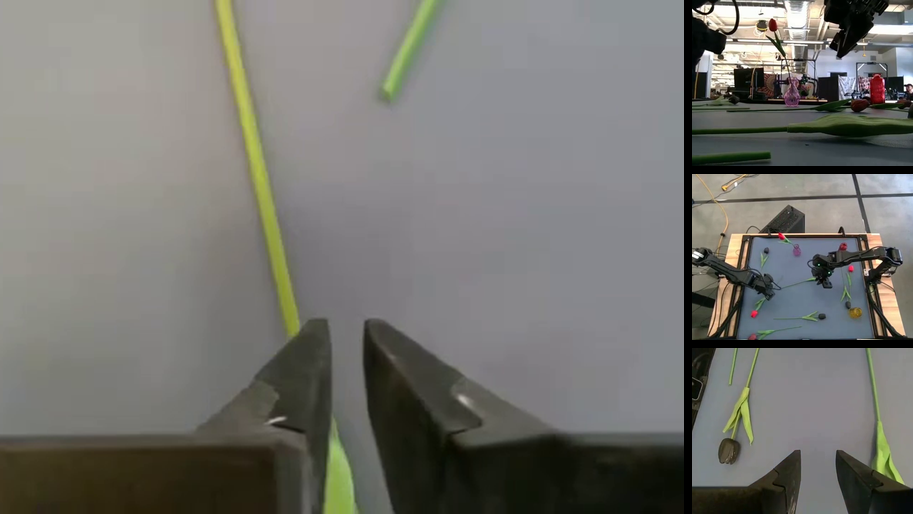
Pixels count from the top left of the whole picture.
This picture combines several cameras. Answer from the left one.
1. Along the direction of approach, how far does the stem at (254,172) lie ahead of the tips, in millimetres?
~41 millimetres
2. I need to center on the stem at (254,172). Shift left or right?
left
